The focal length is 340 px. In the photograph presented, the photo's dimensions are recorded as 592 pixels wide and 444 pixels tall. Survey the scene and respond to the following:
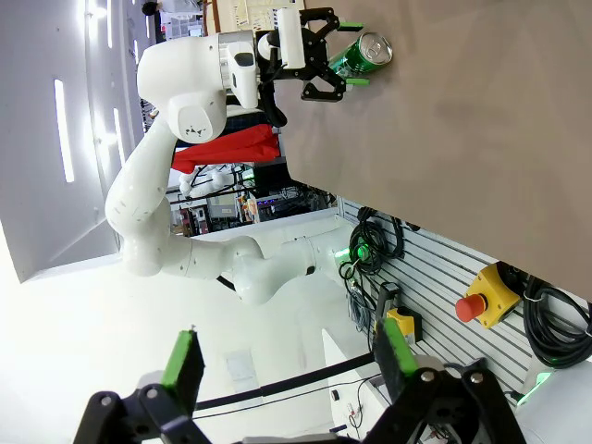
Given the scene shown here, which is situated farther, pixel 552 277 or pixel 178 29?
pixel 178 29

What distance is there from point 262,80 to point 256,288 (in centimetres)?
61.0

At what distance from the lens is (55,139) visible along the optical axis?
2670 mm

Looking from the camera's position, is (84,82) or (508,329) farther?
(84,82)

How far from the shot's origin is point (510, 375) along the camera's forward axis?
0.46m

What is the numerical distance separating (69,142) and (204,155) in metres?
2.28

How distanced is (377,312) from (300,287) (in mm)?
1187

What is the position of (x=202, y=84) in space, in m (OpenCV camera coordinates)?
(-0.132, -0.202, 0.424)

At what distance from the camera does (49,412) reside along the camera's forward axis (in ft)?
5.89

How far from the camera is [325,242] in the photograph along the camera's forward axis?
1.00 metres

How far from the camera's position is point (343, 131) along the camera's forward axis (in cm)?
63.4

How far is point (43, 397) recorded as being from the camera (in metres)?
1.77

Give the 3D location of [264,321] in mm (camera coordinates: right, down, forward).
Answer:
(-201, 570, 2010)

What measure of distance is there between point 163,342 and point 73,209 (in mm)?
2005

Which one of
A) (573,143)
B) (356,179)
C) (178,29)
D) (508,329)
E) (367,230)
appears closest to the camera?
(573,143)

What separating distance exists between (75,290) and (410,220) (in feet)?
6.67

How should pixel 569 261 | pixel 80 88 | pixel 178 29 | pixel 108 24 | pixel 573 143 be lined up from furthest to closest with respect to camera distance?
pixel 178 29 → pixel 108 24 → pixel 80 88 → pixel 569 261 → pixel 573 143

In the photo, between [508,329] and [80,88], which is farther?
[80,88]

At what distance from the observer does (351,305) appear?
115.4 cm

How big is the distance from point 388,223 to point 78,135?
390.7 cm

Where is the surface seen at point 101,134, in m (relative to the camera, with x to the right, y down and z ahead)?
(-2.801, -1.362, 4.090)

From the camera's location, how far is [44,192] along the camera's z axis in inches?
92.79

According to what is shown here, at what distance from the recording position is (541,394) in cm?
31.1
